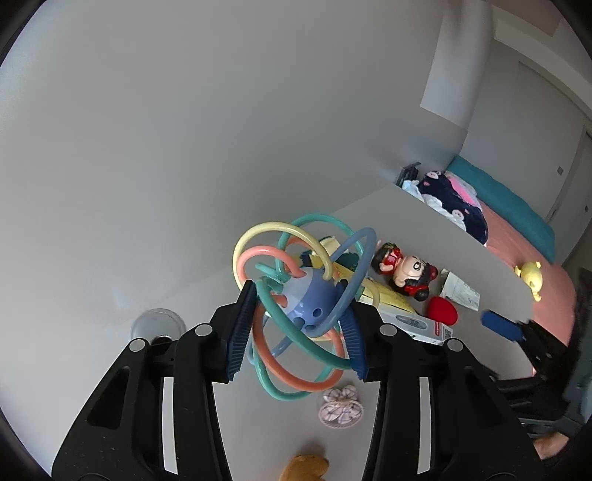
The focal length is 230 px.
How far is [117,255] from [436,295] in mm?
395

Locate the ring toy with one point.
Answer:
(299,307)

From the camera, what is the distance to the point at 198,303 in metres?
0.23

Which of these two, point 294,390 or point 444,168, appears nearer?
point 294,390

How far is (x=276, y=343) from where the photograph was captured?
0.21 m

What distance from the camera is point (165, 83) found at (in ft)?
0.36

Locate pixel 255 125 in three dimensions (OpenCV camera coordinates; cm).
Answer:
(-3.8, -10.2, 19.0)

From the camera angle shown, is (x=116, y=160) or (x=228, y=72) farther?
(x=228, y=72)

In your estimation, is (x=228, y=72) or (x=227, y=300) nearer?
(x=228, y=72)

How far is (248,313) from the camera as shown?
9.2 centimetres

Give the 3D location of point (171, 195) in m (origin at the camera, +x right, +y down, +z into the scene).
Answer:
(-0.105, -0.035, 0.169)

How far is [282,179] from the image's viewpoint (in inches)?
10.19

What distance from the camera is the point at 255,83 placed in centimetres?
16.1

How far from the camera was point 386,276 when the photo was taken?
11.24 inches

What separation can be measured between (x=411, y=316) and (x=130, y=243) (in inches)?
11.52

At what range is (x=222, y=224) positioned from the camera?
23.1 centimetres

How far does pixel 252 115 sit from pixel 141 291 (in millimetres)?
202

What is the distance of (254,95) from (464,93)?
4.438 feet
